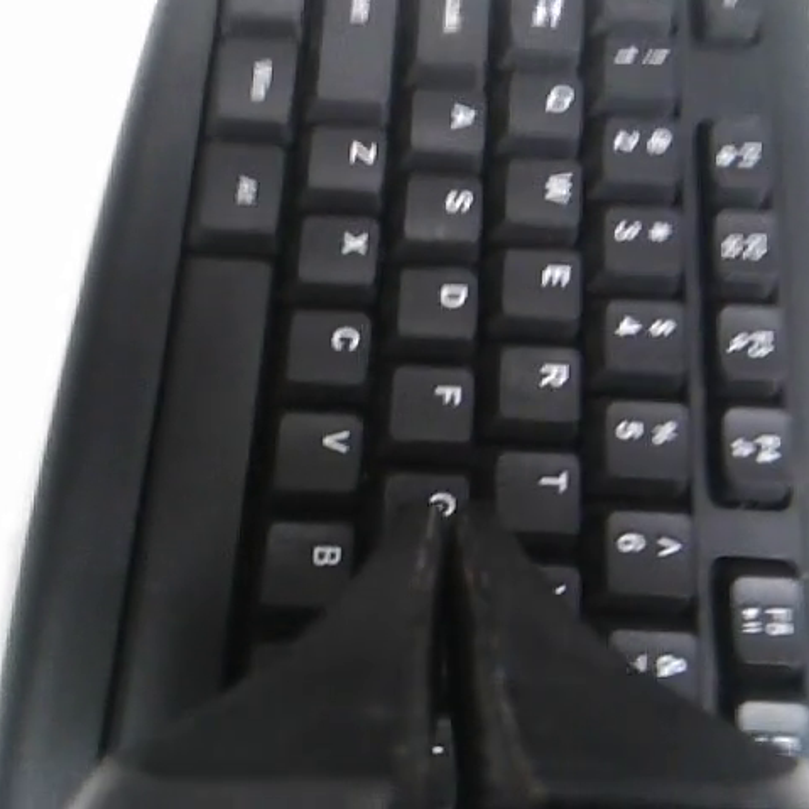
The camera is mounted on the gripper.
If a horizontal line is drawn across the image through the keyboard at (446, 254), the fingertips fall below it.
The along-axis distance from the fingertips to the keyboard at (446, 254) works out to 2 inches.
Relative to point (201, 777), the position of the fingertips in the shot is higher.
